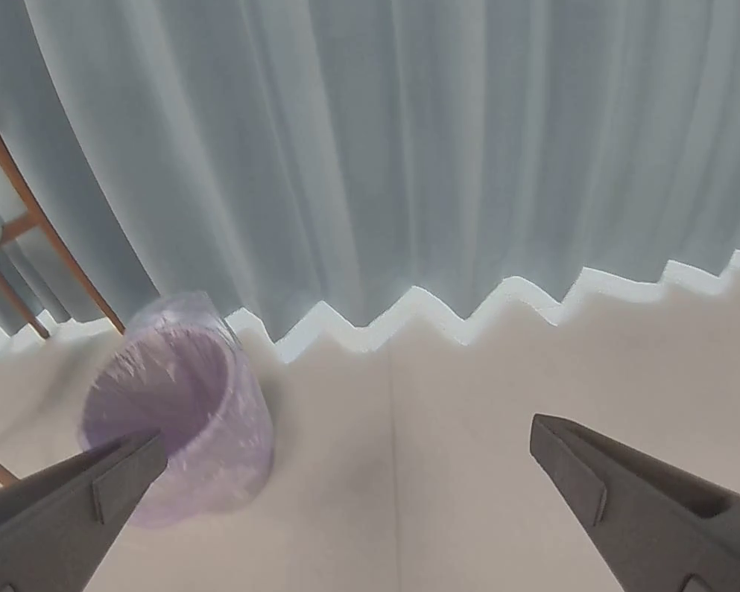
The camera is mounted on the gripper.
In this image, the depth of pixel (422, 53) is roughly 44.6 cm.
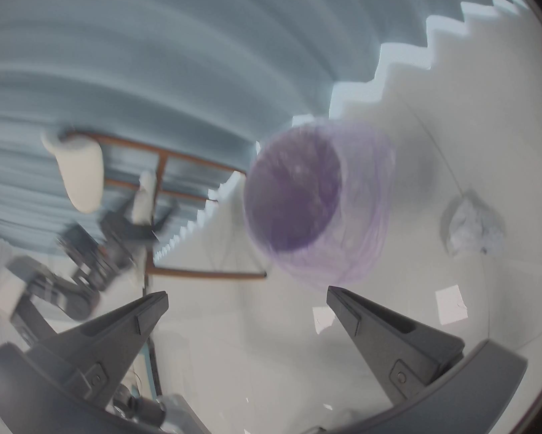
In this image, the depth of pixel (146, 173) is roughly 43.5 cm.
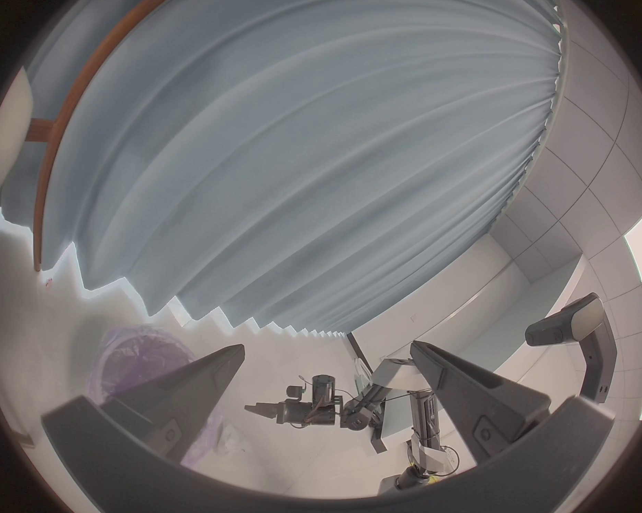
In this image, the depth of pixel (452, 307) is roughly 203.1 cm.
